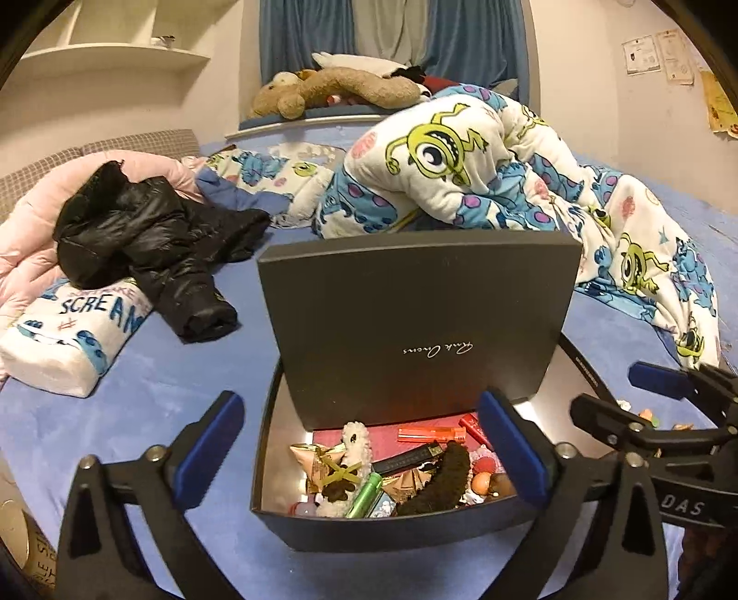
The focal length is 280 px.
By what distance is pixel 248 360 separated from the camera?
1.401 feet

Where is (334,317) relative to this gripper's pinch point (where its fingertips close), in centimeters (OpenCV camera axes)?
(-2.2, -2.8, 10.8)

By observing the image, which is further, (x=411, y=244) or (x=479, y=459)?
(x=479, y=459)

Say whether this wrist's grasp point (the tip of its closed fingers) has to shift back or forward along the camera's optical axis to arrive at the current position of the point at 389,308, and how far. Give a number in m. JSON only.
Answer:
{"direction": "forward", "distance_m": 0.106}

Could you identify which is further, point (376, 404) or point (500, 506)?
point (376, 404)

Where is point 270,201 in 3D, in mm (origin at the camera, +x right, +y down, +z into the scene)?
(-380, -453, 1087)

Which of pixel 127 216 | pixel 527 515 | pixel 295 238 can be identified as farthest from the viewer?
pixel 295 238

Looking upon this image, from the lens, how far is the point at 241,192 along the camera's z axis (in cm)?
113.2

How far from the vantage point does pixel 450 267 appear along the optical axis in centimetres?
22.1

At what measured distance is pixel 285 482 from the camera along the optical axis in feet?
0.687

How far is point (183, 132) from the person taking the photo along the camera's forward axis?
1113 mm

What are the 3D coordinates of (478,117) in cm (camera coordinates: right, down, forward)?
(25.9, -42.2, 48.1)

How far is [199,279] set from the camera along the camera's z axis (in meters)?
0.504

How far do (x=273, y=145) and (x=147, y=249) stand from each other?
99.2cm

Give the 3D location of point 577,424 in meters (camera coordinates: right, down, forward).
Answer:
(0.116, 0.062, 0.109)

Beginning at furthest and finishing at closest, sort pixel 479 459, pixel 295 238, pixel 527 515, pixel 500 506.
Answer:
pixel 295 238 > pixel 479 459 > pixel 527 515 > pixel 500 506

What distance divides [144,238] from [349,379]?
555 mm

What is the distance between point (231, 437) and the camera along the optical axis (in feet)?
0.307

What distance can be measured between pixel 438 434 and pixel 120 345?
605 mm

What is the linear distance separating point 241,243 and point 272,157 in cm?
64.3

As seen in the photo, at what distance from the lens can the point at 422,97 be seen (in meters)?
0.953

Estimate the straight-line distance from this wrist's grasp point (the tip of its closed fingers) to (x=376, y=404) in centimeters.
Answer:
17.8

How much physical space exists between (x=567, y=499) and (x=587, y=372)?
0.829 ft

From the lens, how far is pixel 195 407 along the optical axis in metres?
0.335

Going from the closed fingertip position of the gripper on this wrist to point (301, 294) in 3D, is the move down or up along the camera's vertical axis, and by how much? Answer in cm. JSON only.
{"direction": "up", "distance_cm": 4.7}

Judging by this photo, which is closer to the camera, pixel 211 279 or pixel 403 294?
pixel 403 294
